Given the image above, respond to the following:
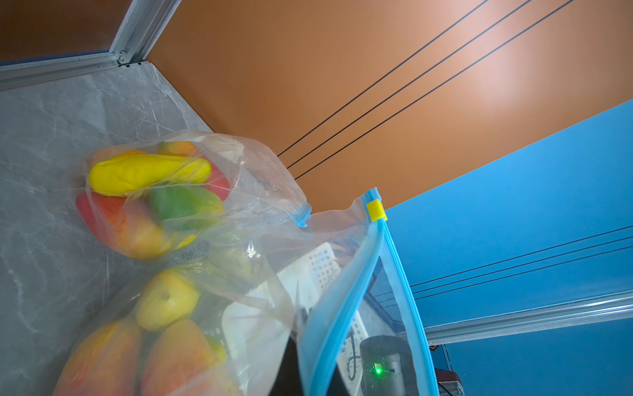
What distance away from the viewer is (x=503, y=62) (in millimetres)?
387

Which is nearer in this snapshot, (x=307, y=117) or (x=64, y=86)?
(x=64, y=86)

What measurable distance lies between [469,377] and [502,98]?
0.82m

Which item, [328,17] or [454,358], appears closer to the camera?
[328,17]

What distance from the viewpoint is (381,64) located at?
1.373ft

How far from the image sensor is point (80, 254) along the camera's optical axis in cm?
25.5

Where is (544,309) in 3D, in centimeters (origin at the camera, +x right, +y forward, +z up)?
(74.4, 70.0, -34.2)

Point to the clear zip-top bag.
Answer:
[240, 274]

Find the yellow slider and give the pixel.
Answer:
(376, 210)

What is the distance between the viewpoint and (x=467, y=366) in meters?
0.75

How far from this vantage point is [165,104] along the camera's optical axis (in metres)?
0.44

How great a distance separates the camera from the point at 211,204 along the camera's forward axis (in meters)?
0.27

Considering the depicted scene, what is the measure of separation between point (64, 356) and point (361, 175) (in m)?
0.54

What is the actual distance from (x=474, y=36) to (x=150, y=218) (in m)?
0.55

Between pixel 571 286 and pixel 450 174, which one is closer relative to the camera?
pixel 450 174

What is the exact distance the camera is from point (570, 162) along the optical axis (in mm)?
462

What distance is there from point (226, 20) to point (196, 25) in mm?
62

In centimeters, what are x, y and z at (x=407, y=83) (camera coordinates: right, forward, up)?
(19.1, 43.0, 20.1)

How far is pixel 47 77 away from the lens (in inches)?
12.15
